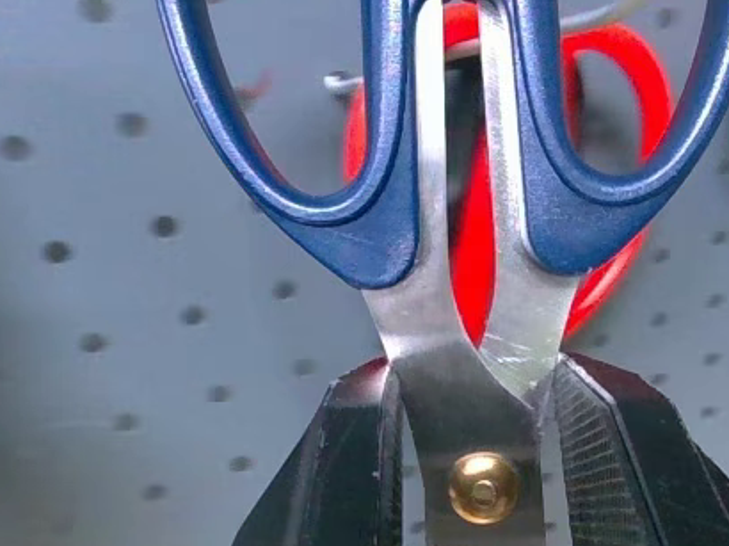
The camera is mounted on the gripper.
Q1. What's the range from the camera to the surface at (20, 41)?
A1. 15.8 cm

Q2. What's the camera depth reading for the surface at (80, 169)?
A2. 16.9 cm

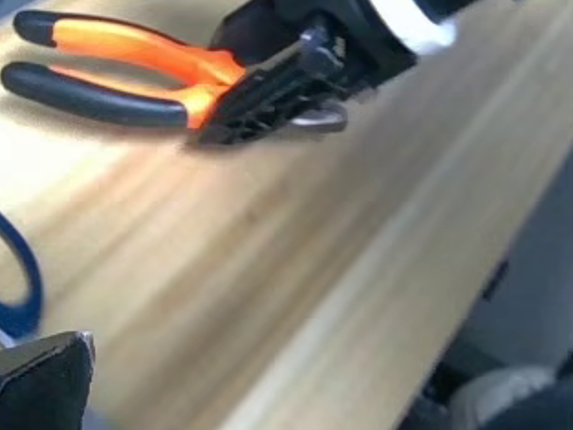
Q3. What's the range from the camera to the surface at (74, 123)?
A3. 35.6 cm

Q4. What's the camera depth reading for the surface at (242, 72)?
A4. 33.8 cm

